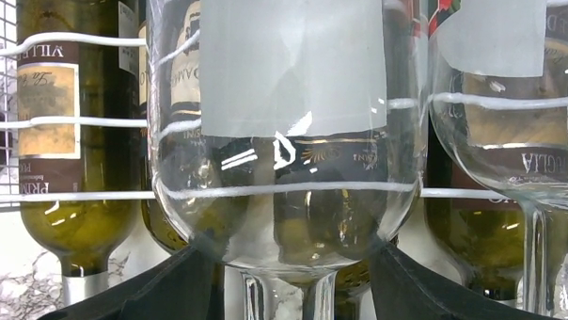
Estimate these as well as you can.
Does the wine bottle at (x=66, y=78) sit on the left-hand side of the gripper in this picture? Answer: Yes.
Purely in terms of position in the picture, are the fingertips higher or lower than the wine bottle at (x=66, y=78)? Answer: Lower.
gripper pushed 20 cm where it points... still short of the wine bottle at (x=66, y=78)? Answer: No.
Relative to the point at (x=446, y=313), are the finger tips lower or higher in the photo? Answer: Higher.
